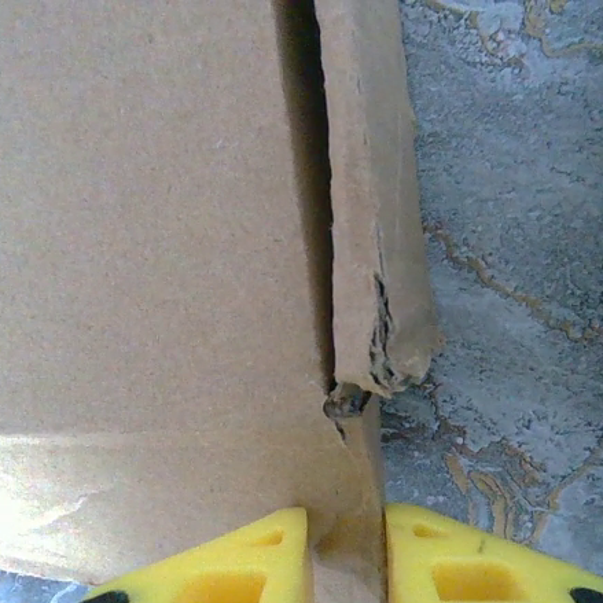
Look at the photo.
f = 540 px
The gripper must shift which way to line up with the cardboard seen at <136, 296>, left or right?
left

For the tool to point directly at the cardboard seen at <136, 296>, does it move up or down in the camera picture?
up

